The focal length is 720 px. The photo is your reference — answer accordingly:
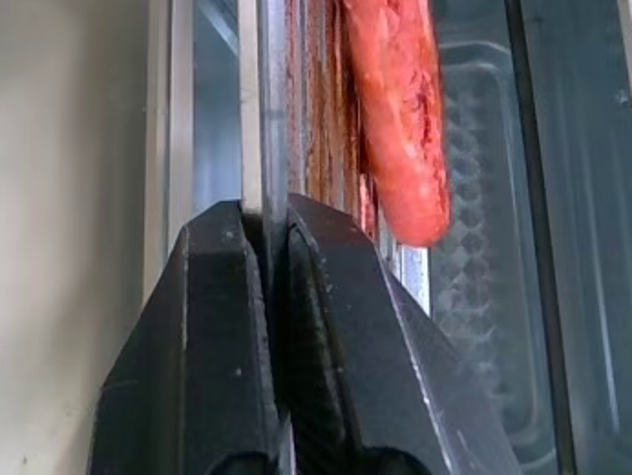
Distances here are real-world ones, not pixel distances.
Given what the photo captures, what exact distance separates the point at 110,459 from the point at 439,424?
27 millimetres

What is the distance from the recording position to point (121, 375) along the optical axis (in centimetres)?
6.5

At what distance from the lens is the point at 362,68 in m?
0.131

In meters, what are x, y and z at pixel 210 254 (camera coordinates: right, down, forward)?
(-0.011, 0.002, 0.077)

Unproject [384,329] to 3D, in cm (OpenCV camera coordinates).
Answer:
(0.6, 0.8, 6.8)

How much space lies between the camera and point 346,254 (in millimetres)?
75

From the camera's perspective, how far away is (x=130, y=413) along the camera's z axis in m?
0.063

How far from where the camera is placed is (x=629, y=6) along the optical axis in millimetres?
235

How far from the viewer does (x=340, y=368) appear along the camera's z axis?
0.064 meters

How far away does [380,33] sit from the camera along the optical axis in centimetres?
12.8

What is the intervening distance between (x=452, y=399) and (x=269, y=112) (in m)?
0.037

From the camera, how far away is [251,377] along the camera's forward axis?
0.215ft

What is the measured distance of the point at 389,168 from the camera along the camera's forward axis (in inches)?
5.67

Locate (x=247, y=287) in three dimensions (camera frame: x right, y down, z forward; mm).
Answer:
(-7, 5, 73)
